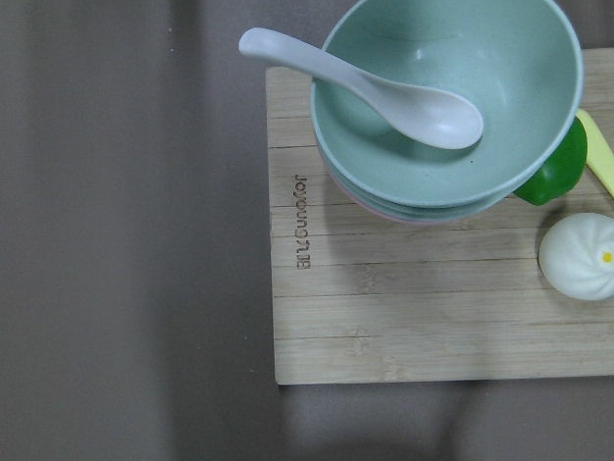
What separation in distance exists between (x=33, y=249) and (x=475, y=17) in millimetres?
359

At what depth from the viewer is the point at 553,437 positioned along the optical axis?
33.0 cm

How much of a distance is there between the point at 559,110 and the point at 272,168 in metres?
0.193

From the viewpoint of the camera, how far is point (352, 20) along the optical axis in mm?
260

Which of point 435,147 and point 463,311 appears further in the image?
point 463,311

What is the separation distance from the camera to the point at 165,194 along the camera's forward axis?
35.9cm

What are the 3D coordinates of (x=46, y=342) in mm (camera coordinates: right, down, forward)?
(-204, 88, 356)

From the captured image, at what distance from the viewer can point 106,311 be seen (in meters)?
0.355

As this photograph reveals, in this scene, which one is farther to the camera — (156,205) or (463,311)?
(156,205)

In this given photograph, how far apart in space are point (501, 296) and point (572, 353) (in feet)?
0.212

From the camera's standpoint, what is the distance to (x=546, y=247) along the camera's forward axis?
318mm

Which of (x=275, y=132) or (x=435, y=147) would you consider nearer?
(x=435, y=147)

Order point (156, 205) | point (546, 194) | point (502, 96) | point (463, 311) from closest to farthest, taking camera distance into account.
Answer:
1. point (502, 96)
2. point (546, 194)
3. point (463, 311)
4. point (156, 205)

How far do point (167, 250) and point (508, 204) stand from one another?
10.32 inches

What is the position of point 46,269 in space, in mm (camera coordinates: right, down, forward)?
(-207, 31, 360)

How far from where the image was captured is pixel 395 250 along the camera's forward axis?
0.338 m

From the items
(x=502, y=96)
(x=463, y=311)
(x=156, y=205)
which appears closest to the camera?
(x=502, y=96)

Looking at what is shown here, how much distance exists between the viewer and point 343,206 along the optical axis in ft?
1.115

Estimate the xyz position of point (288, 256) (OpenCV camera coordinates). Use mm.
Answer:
(-14, 20, 341)

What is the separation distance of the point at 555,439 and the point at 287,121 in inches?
12.08

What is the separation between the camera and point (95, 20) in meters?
0.374

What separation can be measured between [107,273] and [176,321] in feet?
0.219

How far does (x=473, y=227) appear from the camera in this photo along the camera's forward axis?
1.106ft
